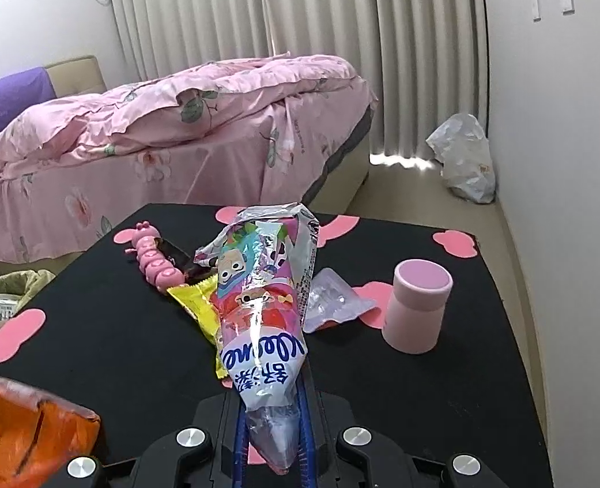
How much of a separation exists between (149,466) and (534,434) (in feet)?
0.905

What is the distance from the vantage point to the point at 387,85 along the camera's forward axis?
2.058m

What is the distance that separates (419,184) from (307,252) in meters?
1.904

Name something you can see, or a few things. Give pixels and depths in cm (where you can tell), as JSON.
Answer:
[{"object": "clear plastic blister pack", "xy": [332, 303]}, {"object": "pink caterpillar toy", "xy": [154, 256], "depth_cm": 37.8}, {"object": "colourful snack wrapper", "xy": [264, 308], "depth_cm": 10.9}, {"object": "pink cup", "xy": [415, 306], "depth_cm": 26.8}, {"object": "white bag", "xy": [464, 158], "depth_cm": 163.0}, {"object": "bed", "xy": [166, 141], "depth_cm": 63.2}]

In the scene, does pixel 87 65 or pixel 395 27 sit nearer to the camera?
pixel 395 27

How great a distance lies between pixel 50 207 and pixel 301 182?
733mm

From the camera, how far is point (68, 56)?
204.3cm

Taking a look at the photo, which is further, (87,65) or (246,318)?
(87,65)

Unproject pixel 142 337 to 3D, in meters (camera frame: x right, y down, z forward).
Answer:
(-0.145, 0.085, 0.299)

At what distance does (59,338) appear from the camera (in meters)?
0.290

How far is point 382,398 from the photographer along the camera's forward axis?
24.7 cm

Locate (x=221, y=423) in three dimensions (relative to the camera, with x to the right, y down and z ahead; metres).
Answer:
(-0.019, 0.045, 0.080)

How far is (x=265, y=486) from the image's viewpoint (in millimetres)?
183

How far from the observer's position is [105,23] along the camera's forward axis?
7.517ft

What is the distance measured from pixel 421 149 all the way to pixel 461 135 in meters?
0.553

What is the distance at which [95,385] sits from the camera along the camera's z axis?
0.245 metres

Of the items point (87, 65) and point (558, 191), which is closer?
point (558, 191)

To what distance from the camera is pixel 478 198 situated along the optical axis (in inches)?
64.08
